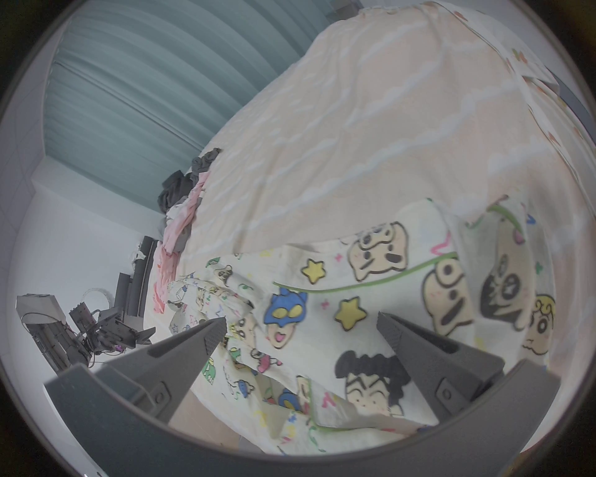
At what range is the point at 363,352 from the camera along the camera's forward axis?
7.3cm

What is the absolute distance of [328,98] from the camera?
0.700 ft

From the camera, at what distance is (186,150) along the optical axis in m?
1.35

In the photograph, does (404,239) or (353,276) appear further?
(353,276)

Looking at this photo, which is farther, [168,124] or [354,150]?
[168,124]

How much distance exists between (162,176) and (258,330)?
2400 mm

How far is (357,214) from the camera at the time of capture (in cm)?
14.1

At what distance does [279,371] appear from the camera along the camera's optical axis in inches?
4.62

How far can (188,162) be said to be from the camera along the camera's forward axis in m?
1.49

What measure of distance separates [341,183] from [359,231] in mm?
60

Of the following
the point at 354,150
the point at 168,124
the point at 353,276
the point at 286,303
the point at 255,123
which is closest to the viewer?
the point at 353,276

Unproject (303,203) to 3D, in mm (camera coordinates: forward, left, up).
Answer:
(189, -7, 42)

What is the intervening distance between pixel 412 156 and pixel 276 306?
0.18m

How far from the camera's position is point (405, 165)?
119mm

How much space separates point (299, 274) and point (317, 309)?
4.0cm

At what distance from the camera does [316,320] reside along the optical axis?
0.11 meters

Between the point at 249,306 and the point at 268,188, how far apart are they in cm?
17.7

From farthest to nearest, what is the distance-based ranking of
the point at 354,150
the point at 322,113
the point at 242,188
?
the point at 242,188 > the point at 322,113 > the point at 354,150

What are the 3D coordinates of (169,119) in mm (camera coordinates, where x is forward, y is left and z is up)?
(1017, 1184, 1102)

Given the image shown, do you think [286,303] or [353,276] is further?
[286,303]

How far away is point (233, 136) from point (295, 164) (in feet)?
1.91

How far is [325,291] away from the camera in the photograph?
0.12 m

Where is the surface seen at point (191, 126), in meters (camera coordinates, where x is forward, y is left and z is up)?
(1.145, 0.993, 1.050)
